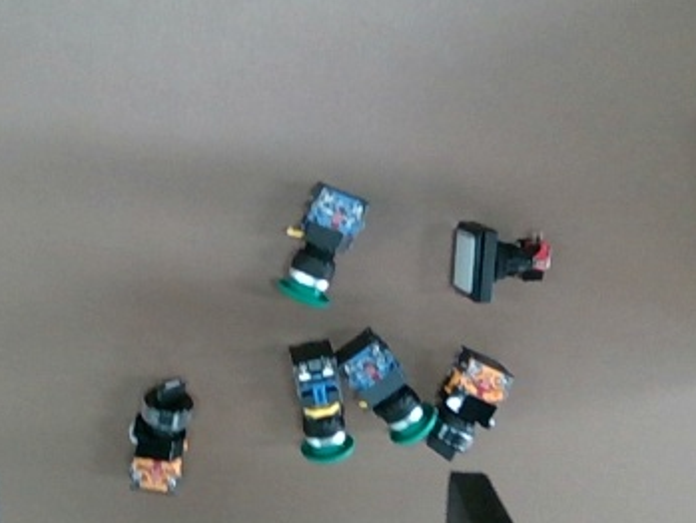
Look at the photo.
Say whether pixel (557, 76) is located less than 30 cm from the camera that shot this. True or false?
False
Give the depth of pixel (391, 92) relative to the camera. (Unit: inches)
20.3
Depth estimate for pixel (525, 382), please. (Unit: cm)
59.0
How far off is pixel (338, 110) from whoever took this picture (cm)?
51.3
